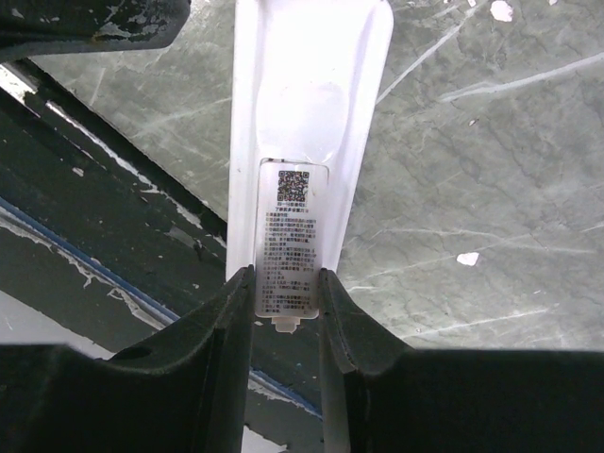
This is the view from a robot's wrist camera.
Query: Between pixel x=255, y=67 and the remote control near x=290, y=241, which is at greater depth?
A) the remote control near x=290, y=241
B) pixel x=255, y=67
Result: A)
Query: Please report the distance between the lens and pixel x=506, y=295.
A) 20.7 centimetres
B) 10.9 centimetres
Result: A)
Query: Next: pixel x=522, y=52 or pixel x=96, y=296, which is closer to the camera?
A) pixel x=522, y=52
B) pixel x=96, y=296
Result: A)
Query: Has pixel x=34, y=138 got more than 11 centimetres of space between it and the camera?
A) No
B) Yes
Result: B)
Query: From the camera's point of view, is pixel x=159, y=264 or pixel x=336, y=223 farther away?
A) pixel x=336, y=223
B) pixel x=159, y=264
Result: B)
Query: Find the distance between pixel x=96, y=296 and pixel x=506, y=295.
A) 21.2 centimetres
B) 46.6 centimetres
C) 102.4 centimetres
Result: A)
Query: distance from pixel x=34, y=138 to the remote control near x=290, y=241?
A) 34.0 centimetres
B) 23.7 centimetres
C) 16.6 centimetres
D) 11.6 centimetres
Result: D)
